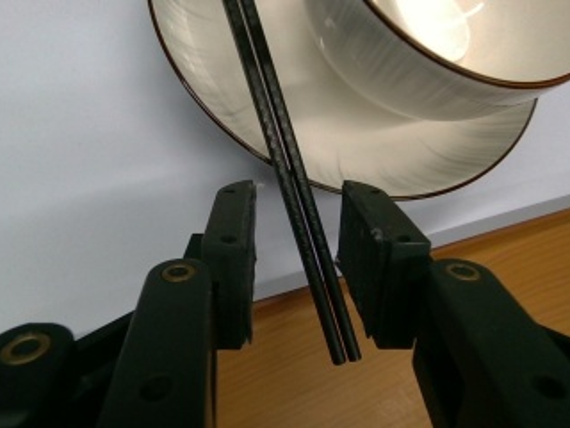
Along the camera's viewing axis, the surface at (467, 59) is 179 millimeters out.
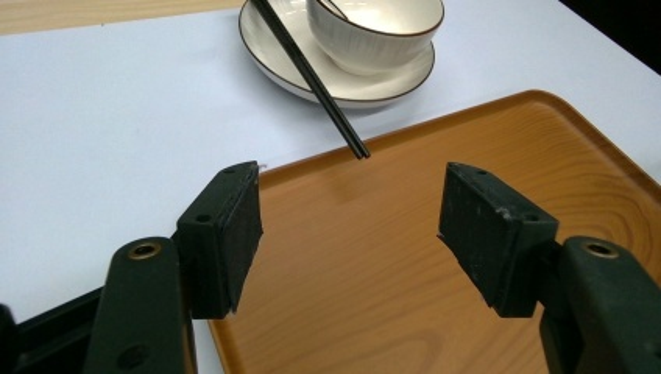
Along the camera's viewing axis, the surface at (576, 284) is 63 millimeters out.
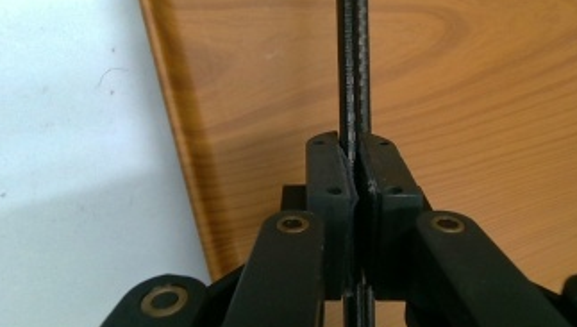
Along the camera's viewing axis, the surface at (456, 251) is 63 millimeters out.
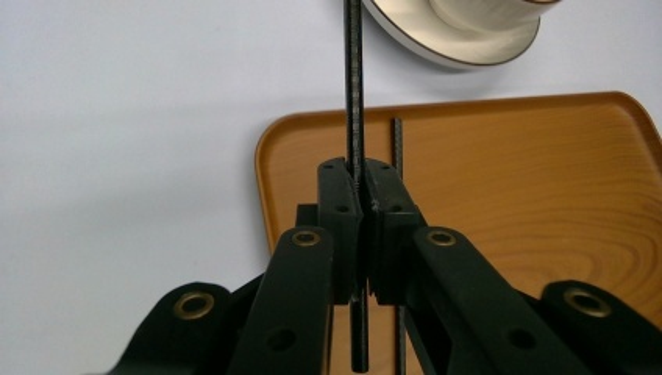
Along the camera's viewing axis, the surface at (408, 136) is 245 millimeters out.
